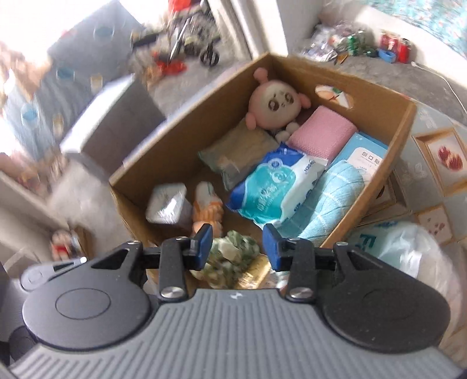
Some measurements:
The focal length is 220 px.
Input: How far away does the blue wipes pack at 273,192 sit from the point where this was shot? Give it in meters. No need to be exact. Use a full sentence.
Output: Relative to the camera, the blue wipes pack at 273,192 sits at a depth of 0.30 meters.
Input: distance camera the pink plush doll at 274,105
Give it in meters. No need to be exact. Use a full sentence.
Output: Along the camera's viewing axis, the pink plush doll at 274,105 is 0.37 meters out.
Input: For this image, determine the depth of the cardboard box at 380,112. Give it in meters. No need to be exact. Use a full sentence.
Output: The camera is separated from the cardboard box at 380,112 by 0.28 meters.
